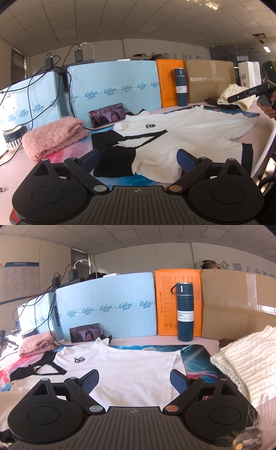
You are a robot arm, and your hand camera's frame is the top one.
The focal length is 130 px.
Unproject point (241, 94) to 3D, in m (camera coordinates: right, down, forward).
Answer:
(0.278, -0.067, 0.260)

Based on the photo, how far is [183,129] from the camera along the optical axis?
35.8cm

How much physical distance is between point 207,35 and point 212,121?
5.21 meters

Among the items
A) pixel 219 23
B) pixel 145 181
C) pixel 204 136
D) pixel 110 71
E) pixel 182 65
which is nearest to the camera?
pixel 145 181

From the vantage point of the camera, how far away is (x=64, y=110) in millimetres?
559

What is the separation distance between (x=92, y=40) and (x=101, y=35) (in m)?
0.46

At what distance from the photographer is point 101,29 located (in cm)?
291.3

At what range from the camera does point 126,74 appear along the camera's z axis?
604mm

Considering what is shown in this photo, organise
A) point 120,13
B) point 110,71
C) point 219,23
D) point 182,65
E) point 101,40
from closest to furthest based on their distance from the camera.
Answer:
point 110,71, point 182,65, point 120,13, point 219,23, point 101,40

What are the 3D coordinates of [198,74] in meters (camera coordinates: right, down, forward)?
(0.391, -0.296, 0.739)

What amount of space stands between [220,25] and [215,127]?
443.2cm

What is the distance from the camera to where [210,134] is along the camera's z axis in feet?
0.95

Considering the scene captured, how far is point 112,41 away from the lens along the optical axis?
12.782ft

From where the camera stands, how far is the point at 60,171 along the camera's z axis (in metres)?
0.08

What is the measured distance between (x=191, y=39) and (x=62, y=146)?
5732mm

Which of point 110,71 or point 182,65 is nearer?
point 110,71

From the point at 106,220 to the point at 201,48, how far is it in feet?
22.89

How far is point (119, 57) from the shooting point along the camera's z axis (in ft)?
13.48

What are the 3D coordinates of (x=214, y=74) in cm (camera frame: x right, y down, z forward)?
(52.1, -30.7, 73.6)

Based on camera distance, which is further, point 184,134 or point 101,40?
point 101,40

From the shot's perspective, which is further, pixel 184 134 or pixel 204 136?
pixel 184 134

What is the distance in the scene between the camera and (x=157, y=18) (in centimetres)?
265.9

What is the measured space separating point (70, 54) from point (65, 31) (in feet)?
3.65
